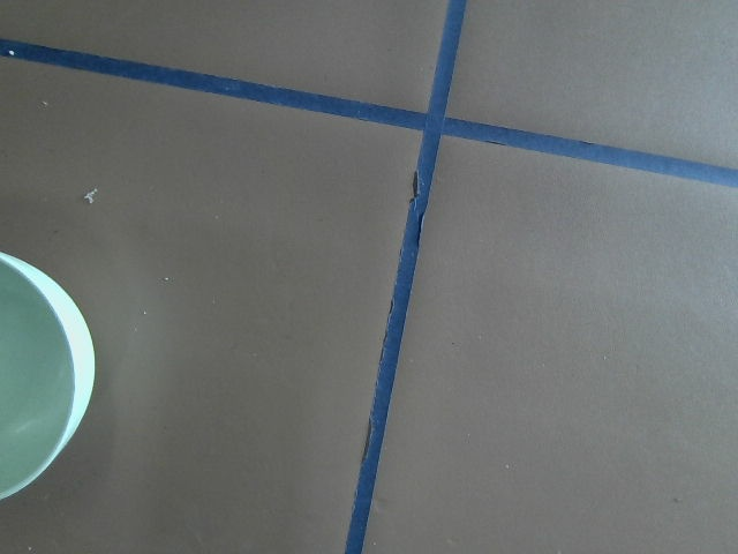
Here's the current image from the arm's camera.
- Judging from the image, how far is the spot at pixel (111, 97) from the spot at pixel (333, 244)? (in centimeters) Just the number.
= 15.5
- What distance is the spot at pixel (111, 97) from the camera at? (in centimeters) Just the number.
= 31.0
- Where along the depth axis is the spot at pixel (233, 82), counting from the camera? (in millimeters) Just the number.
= 308
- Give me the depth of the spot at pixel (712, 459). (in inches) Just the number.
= 12.4
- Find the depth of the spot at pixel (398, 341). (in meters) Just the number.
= 0.314
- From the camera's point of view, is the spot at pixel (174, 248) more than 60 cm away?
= Nope
